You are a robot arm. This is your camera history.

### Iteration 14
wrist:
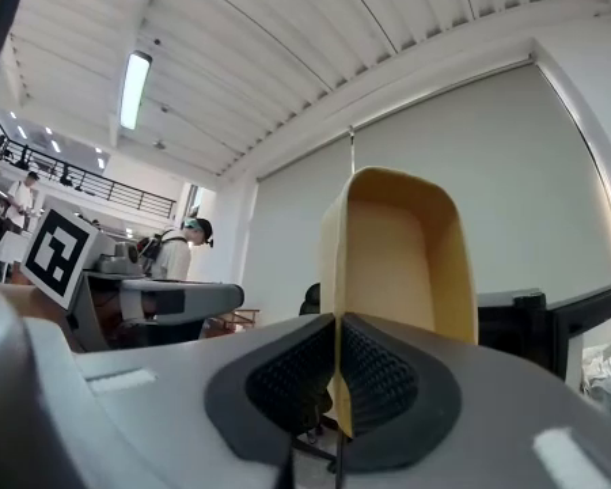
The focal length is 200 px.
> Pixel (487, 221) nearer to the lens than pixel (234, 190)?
yep

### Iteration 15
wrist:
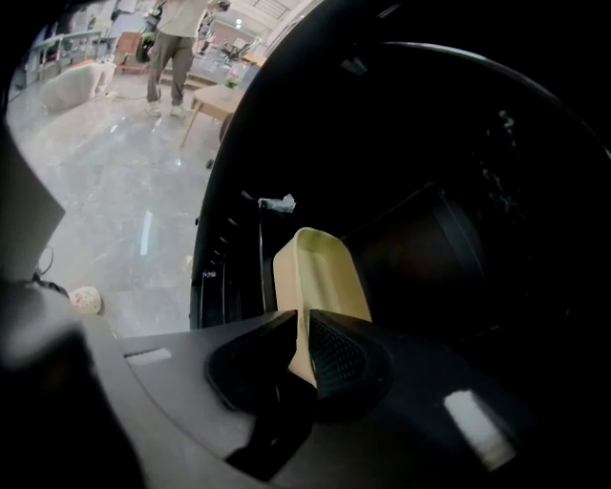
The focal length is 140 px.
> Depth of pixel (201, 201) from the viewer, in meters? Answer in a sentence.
Its depth is about 0.77 m.
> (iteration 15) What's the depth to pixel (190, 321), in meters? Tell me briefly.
0.43 m, roughly.

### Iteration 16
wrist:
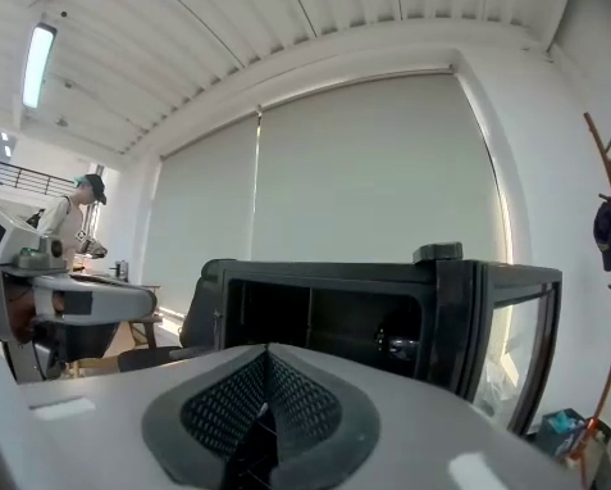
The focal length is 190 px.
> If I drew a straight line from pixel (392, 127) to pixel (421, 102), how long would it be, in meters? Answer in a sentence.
The distance is about 0.32 m.
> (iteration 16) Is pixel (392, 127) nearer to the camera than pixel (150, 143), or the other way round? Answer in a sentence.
The nearer one is pixel (392, 127).
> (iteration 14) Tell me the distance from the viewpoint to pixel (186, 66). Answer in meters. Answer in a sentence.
It's about 1.43 m away.
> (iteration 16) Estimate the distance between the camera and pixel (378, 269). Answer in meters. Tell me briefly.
0.22 m or so.
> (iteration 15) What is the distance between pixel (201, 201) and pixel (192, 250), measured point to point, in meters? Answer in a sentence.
I'd say 0.34 m.
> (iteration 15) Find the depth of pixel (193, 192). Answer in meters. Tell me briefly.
Looks like 0.76 m.
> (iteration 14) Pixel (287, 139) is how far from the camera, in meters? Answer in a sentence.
I'd say 2.16 m.
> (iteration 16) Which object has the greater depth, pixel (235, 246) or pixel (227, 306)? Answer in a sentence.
It would be pixel (235, 246).
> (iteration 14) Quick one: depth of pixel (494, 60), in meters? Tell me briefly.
0.72 m, roughly.
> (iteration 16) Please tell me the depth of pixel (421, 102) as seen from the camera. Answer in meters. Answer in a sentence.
The depth is 1.15 m.
